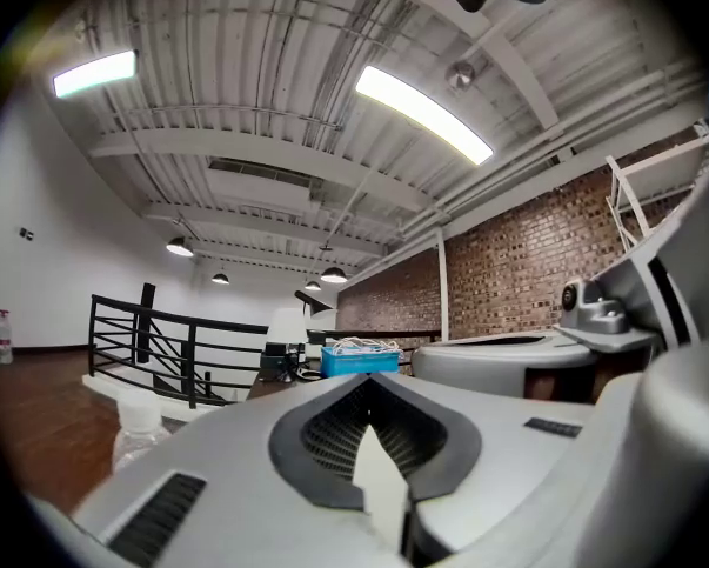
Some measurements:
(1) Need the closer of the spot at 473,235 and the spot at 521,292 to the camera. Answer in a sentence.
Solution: The spot at 473,235 and the spot at 521,292 differ in depth, and the closer of them is the spot at 521,292.
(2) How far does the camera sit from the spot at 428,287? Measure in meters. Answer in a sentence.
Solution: Along the camera's viewing axis, the spot at 428,287 is 2.68 m out.
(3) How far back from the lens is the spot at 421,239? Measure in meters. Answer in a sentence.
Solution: Seen from the camera, the spot at 421,239 lies at a depth of 2.79 m.
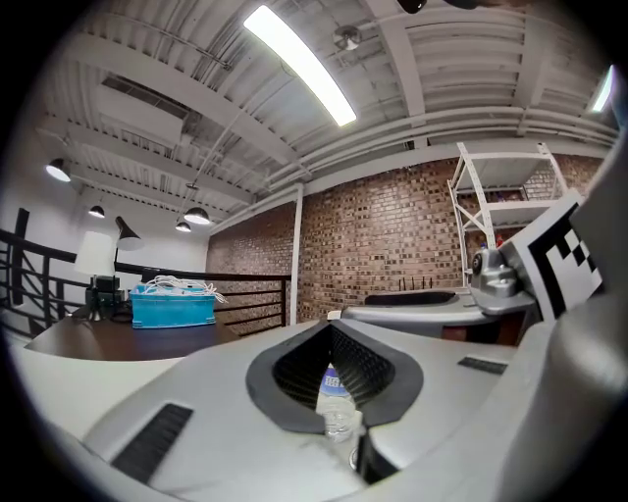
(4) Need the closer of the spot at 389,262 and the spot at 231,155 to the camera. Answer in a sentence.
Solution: The spot at 389,262 and the spot at 231,155 differ in depth, and the closer of them is the spot at 389,262.
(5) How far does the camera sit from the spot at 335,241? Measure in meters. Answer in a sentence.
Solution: Along the camera's viewing axis, the spot at 335,241 is 2.01 m out.
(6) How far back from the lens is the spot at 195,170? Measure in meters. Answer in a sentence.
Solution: Seen from the camera, the spot at 195,170 lies at a depth of 2.21 m.
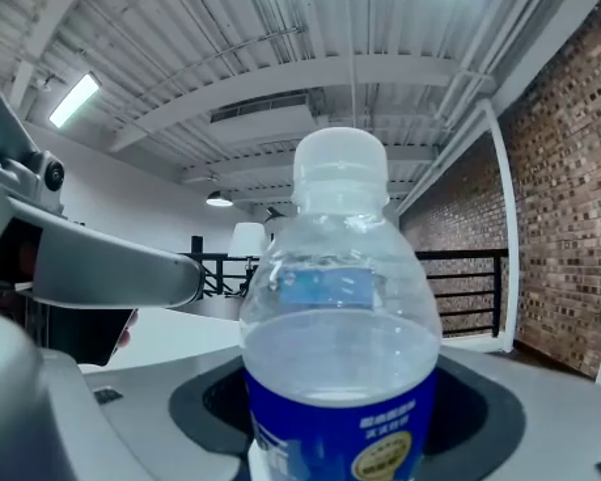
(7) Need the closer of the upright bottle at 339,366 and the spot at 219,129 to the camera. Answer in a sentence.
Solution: The upright bottle at 339,366 and the spot at 219,129 differ in depth, and the closer of them is the upright bottle at 339,366.
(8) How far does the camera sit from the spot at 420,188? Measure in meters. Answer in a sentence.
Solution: Along the camera's viewing axis, the spot at 420,188 is 3.53 m out.
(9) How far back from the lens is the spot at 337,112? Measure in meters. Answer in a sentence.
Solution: Seen from the camera, the spot at 337,112 lies at a depth of 2.27 m.
